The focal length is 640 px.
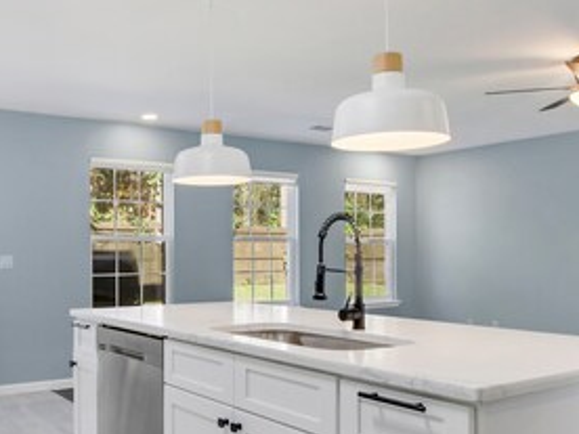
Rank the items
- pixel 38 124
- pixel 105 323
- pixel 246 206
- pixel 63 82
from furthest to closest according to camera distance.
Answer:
pixel 246 206 → pixel 38 124 → pixel 63 82 → pixel 105 323

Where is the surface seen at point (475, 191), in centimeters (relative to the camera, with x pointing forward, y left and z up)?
(815, -216, 28)

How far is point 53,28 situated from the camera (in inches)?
139

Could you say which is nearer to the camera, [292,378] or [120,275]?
[292,378]

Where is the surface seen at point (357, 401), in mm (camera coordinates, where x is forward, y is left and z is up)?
(1685, -169, -481)

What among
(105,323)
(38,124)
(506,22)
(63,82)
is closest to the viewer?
(105,323)

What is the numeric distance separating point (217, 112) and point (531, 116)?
2.92m

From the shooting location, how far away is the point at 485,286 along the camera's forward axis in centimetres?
802

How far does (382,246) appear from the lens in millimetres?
8509

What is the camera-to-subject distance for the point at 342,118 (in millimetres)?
2055

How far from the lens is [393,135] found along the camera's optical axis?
6.77 feet

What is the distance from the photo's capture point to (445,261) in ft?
27.8

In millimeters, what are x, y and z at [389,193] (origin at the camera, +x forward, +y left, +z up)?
(8580, -1225, 277)

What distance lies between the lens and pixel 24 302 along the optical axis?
5.29 meters

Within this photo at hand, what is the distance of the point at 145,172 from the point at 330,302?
3.04 m

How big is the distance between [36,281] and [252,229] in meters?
2.53

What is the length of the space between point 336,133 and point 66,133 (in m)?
4.22

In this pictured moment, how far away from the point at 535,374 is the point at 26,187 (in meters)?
4.79

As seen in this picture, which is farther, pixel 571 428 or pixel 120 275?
pixel 120 275

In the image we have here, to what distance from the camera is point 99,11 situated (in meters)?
3.34

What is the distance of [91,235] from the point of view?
576cm

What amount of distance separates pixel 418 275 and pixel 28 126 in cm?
541
